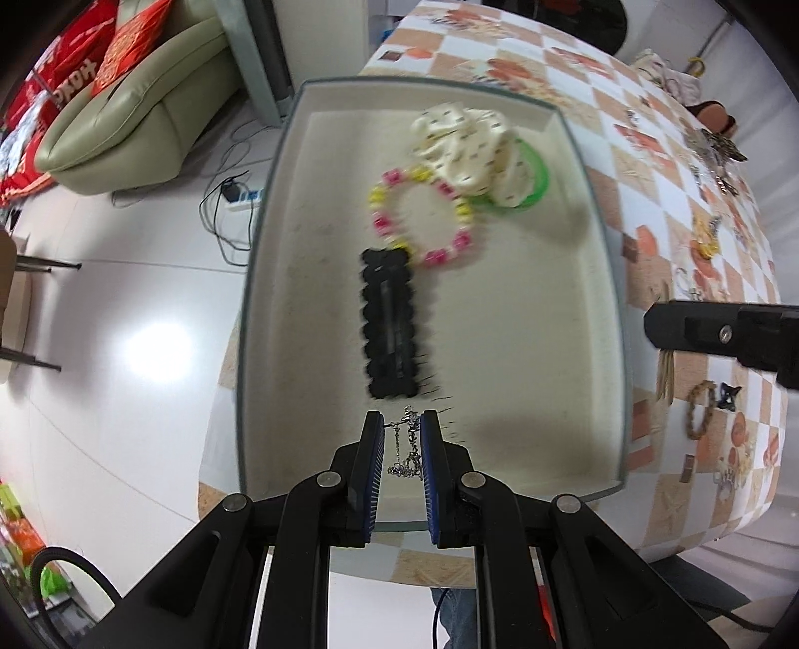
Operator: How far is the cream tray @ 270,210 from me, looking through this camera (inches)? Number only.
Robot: 6.1
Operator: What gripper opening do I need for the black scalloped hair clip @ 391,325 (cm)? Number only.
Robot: 2.9
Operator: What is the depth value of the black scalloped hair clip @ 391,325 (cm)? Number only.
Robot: 16.4
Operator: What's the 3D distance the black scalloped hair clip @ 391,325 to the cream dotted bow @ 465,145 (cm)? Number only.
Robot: 11.0
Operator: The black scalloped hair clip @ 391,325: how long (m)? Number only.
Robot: 0.081
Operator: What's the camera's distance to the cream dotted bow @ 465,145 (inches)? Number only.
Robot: 5.7
